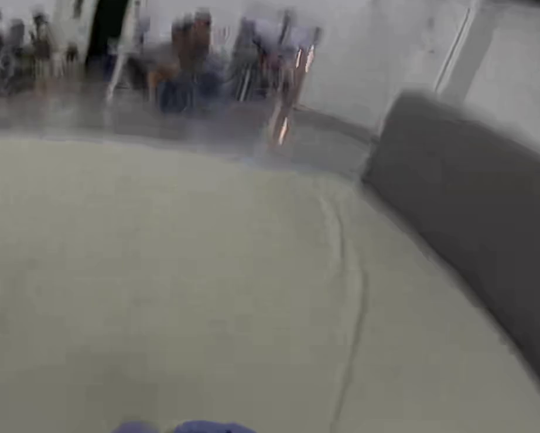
[request] Say the depth of the spot at pixel column 34, row 150. Roughly is fine. Write numbers in words.
[reply] eight hundred forty-five millimetres
[request] Compute the depth of the spot at pixel column 208, row 159 in camera coordinates. Roughly is fine. Write numbers in words.
[reply] one thousand one hundred eight millimetres
[request] What depth would a depth sensor at the camera report for the spot at pixel column 92, row 291? Roughly is fine. Write numbers in words.
[reply] four hundred forty-three millimetres
[request] What's the camera's distance to the spot at pixel column 12, row 110? Roughly is fine. Write numbers in words.
[reply] two thousand seven hundred eighty-four millimetres
